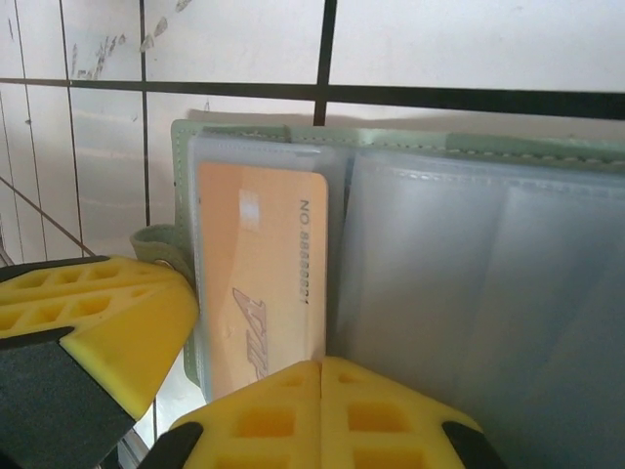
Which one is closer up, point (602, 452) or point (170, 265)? point (602, 452)
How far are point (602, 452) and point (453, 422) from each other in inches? approx. 1.0 in
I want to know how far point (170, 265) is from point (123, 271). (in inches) approx. 0.6 in
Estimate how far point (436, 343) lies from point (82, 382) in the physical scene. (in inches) approx. 3.7 in
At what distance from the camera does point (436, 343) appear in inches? approx. 3.1 in
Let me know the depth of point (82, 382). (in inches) approx. 4.2 in
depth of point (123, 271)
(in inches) approx. 5.4 in
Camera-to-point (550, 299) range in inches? approx. 2.5 in
